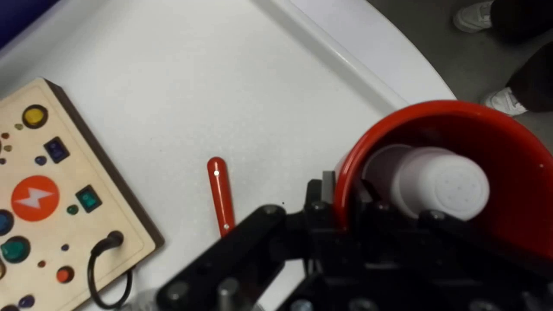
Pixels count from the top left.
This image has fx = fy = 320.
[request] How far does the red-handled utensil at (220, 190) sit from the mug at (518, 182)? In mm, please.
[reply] 234 mm.
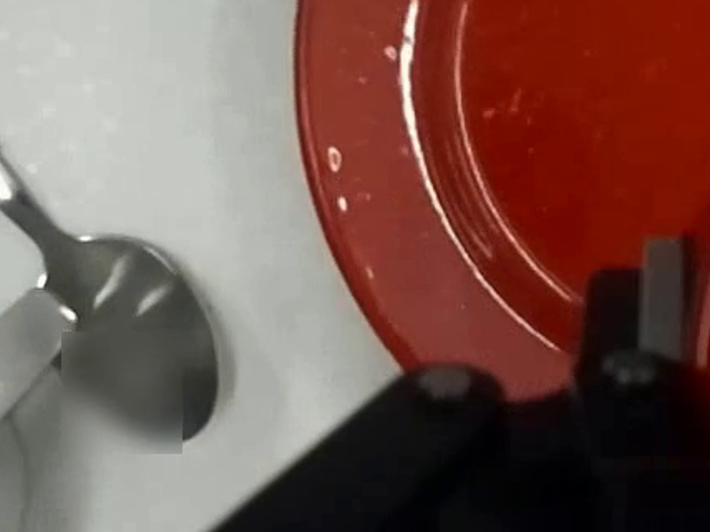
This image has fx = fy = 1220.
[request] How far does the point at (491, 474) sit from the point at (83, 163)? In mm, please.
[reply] 261 mm.
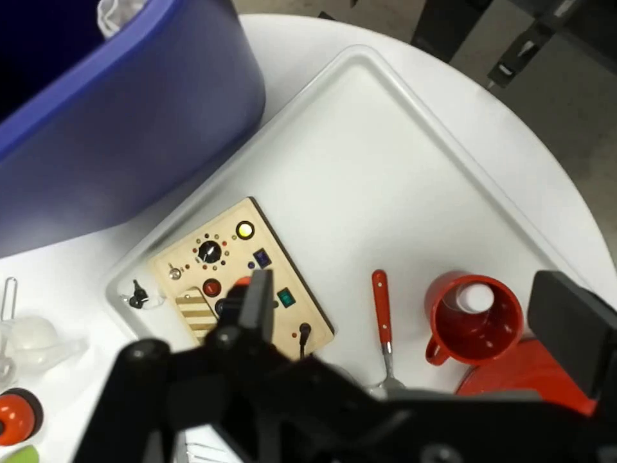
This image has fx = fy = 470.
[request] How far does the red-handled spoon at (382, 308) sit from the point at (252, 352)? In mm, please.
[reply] 482 mm.
